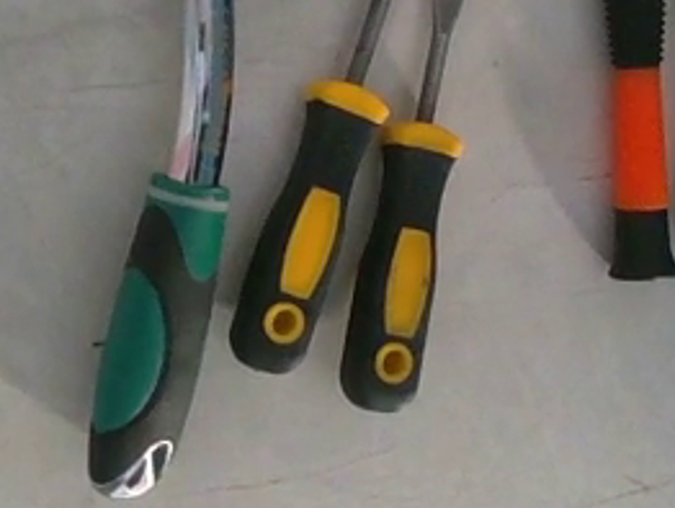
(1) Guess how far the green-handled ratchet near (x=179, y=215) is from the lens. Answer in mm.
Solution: ~190 mm
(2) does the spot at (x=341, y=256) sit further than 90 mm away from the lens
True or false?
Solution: true
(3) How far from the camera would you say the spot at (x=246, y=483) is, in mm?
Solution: ~223 mm
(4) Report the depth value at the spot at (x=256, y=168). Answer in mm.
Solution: ~214 mm
